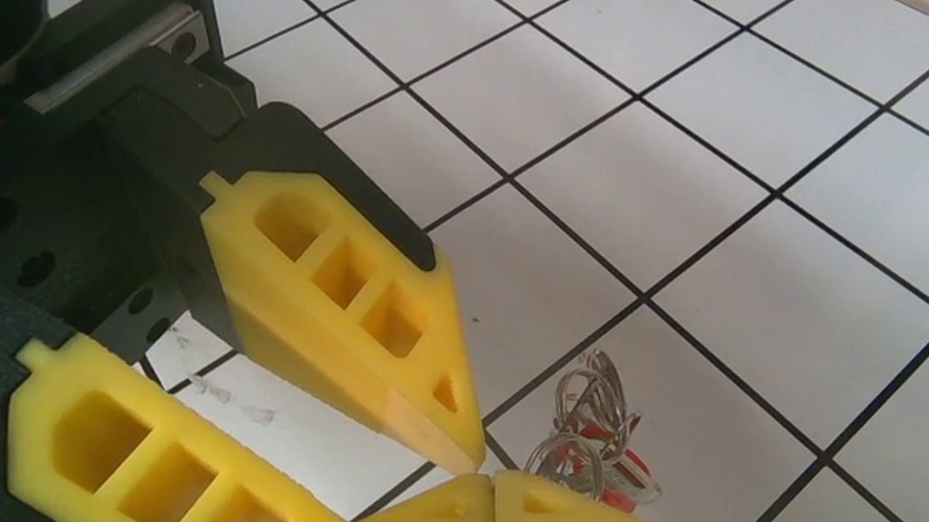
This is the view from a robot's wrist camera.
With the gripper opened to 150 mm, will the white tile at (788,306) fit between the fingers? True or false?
True
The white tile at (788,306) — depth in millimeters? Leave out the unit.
304
